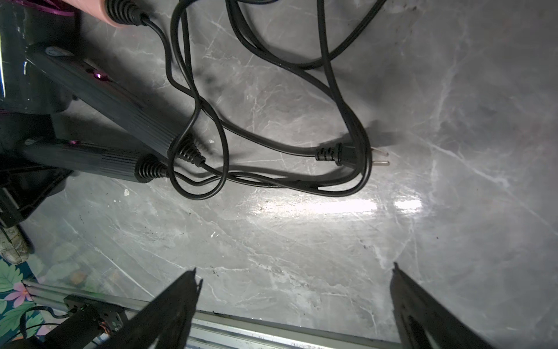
Operator: Is the plug at x=341, y=154 on the gripper's line, within 40 millimeters? True or false?
Robot: False.
Operator: Along the gripper's forward direction, how far do the fingertips have left to the plug at x=341, y=154?
Robot: 91 millimeters.
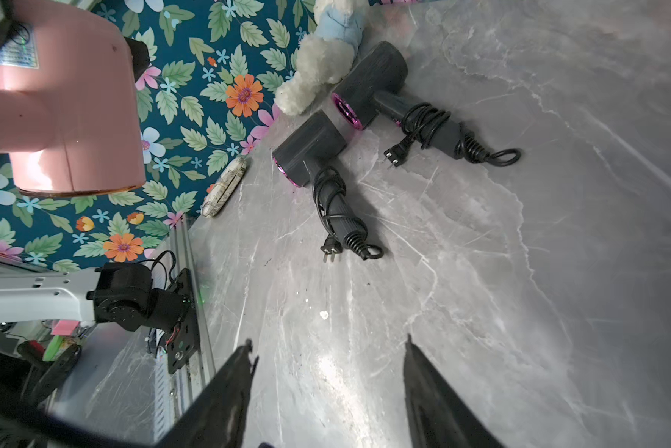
Operator: Along the gripper's forward direction, how far do the fingertips have left to the toy at x=321, y=60?
Robot: 426 millimeters.
